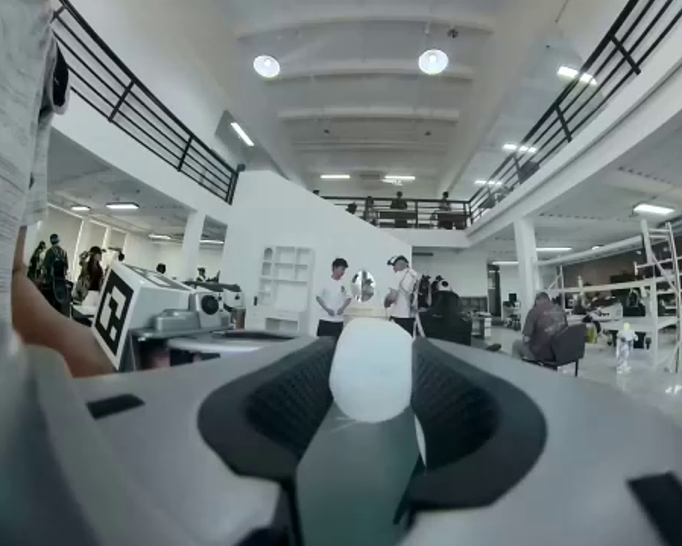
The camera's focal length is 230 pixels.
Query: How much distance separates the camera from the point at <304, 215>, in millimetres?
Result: 4548
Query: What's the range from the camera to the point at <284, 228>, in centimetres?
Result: 454.9
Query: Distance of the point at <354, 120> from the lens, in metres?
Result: 5.882
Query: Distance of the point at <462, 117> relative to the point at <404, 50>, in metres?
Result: 2.621
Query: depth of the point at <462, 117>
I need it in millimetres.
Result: 4882
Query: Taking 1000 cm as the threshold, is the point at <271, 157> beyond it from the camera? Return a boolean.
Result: False
